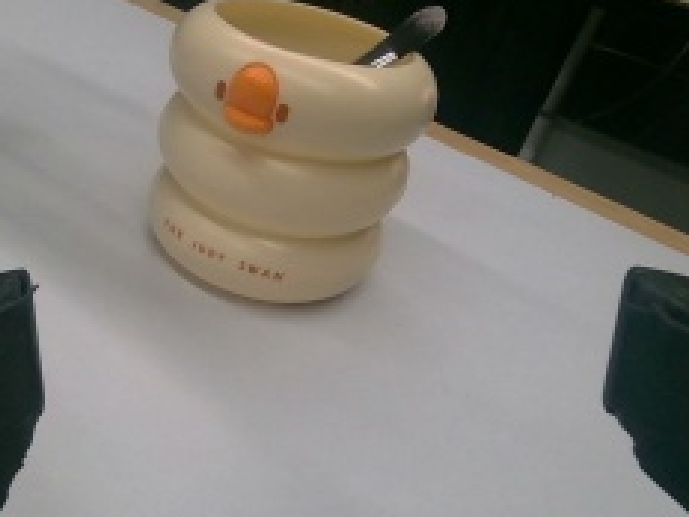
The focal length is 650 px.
Which of the makeup brush @ <420, 28> and the cup @ <292, 126> is the camera farther from?
[A] the cup
[B] the makeup brush
[B] the makeup brush
I'm about to grab the cup @ <292, 126>. How wide is it?
[A] 20 centimetres
[B] 10 centimetres
[B] 10 centimetres
